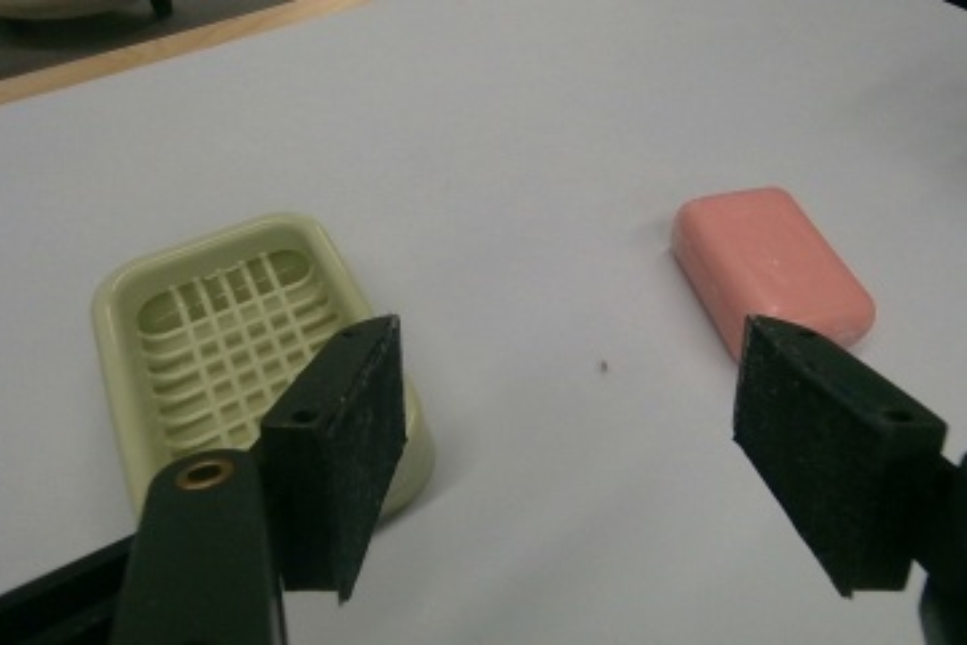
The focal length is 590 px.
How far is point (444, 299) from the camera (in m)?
0.250
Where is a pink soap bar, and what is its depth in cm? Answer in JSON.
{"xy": [761, 264], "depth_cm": 22.9}
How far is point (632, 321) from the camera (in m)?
0.245
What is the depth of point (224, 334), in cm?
21.7
